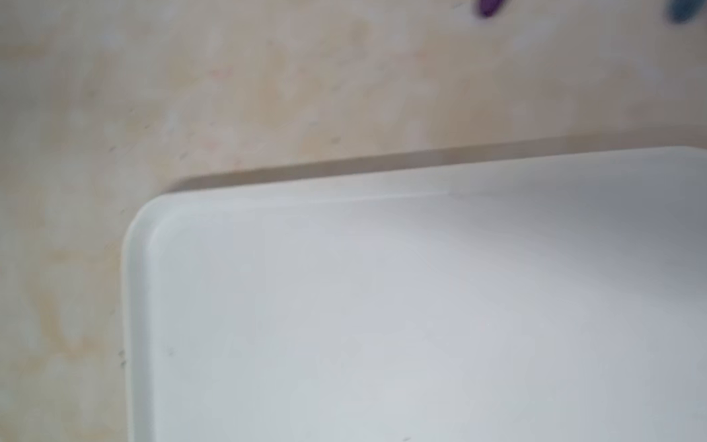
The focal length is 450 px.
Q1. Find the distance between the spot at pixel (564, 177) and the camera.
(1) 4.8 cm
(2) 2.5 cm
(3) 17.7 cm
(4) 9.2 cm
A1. 3

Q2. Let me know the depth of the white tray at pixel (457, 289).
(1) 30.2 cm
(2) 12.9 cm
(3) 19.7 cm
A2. 3

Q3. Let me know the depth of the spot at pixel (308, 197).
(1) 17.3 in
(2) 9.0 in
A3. 2

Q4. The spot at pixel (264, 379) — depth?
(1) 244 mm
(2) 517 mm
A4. 1

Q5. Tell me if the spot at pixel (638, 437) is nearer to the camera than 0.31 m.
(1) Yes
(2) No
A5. 1

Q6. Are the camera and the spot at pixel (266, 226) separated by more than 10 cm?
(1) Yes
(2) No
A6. 1

